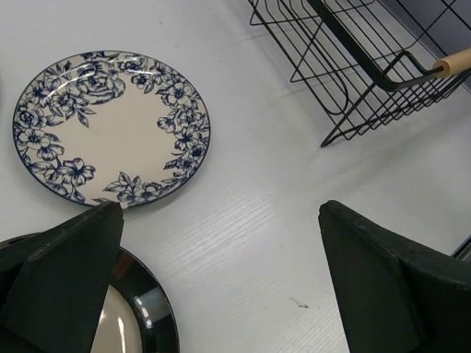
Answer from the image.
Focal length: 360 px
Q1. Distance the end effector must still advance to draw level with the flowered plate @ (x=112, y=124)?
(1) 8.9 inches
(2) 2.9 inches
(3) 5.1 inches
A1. 1

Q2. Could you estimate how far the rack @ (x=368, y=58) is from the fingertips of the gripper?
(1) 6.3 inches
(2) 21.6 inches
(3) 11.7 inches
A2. 3

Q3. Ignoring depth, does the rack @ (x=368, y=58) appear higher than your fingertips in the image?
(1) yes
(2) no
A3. 1

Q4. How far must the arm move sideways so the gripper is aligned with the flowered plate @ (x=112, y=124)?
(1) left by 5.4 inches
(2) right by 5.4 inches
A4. 1

